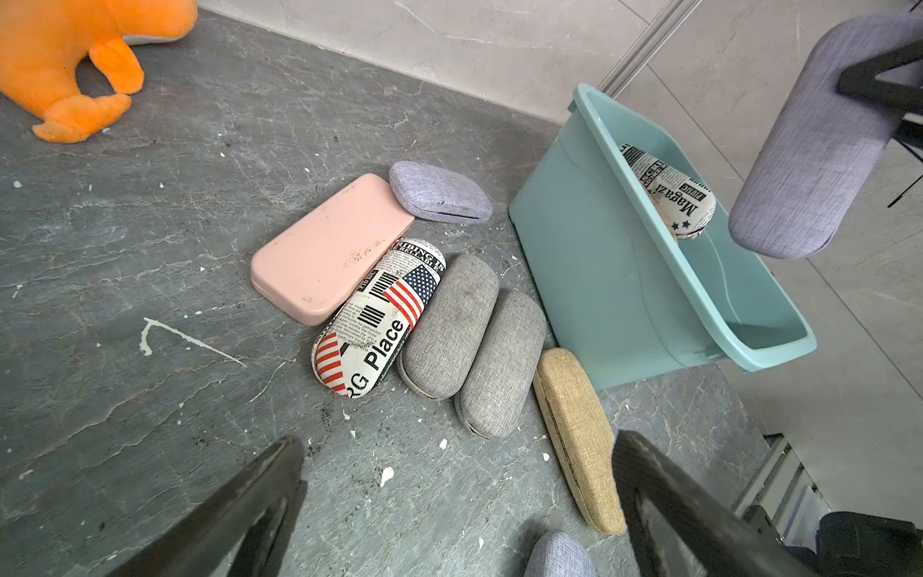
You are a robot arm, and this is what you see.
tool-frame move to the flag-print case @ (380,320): 6 centimetres left; 6 centimetres down; 16 centimetres forward.
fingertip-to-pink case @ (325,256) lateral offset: 11 centimetres left.
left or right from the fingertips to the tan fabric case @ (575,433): Right.
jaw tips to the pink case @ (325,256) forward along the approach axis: 19 centimetres.
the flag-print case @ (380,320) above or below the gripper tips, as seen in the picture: Above.
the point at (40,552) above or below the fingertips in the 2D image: Below.
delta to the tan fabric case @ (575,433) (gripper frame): 11 centimetres right; 17 centimetres down; 15 centimetres forward.
